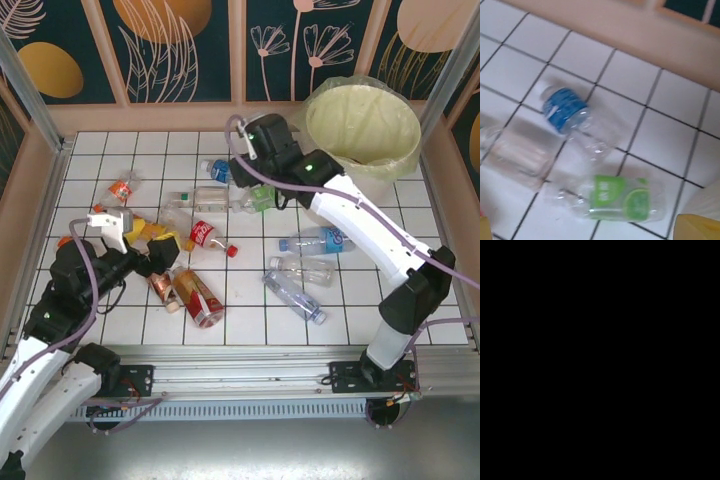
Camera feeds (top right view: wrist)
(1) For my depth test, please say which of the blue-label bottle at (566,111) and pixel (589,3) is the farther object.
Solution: Pixel (589,3).
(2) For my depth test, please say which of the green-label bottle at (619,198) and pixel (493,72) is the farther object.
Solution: Pixel (493,72).
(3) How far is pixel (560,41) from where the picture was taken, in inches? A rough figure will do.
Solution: 20 in.
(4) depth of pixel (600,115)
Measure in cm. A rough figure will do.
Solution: 45 cm.
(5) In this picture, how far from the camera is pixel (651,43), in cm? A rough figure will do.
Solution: 51 cm.
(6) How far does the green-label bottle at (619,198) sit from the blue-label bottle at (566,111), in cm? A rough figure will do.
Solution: 14 cm.
